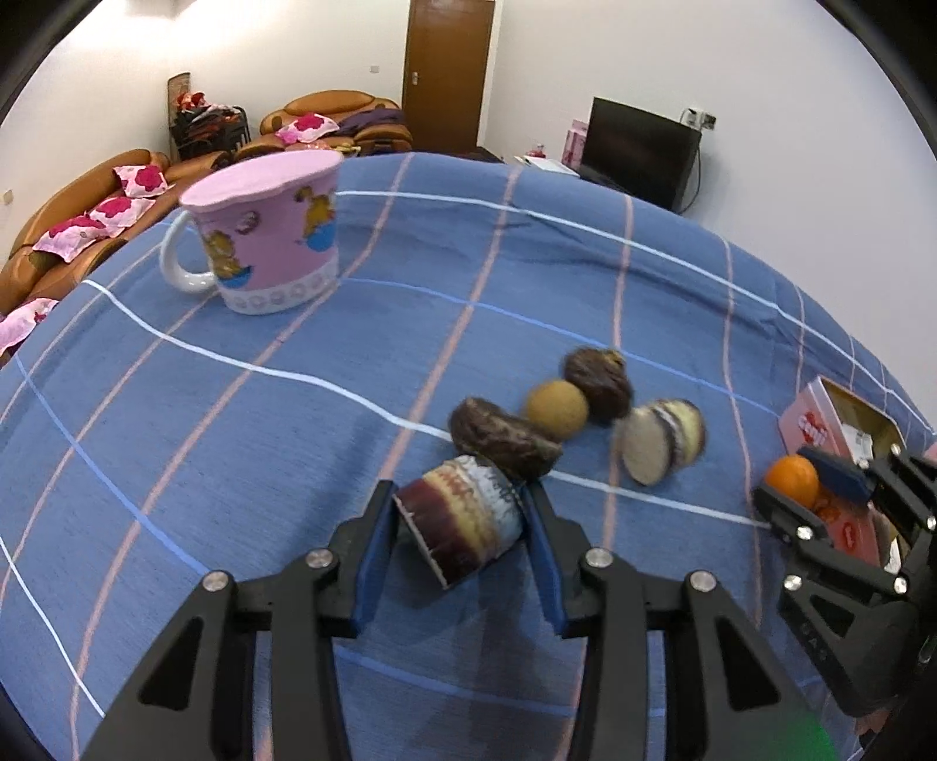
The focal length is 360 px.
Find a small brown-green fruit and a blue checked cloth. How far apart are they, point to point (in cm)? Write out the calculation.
Small brown-green fruit: pixel (557, 408), depth: about 13.9 cm
Blue checked cloth: pixel (177, 437), depth: about 12.7 cm
Difference in the image plane: about 17.0 cm
Depth difference = 13.9 - 12.7 = 1.2 cm
Straight-line distance = sqrt(difference in the image plane^2 + depth difference^2) = sqrt(17.0^2 + 1.2^2) = 17.0 cm
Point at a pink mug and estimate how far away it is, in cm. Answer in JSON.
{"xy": [262, 215], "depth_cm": 14.5}
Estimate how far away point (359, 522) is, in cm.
9.4
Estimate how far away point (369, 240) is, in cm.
24.4
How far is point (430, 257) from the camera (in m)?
0.233
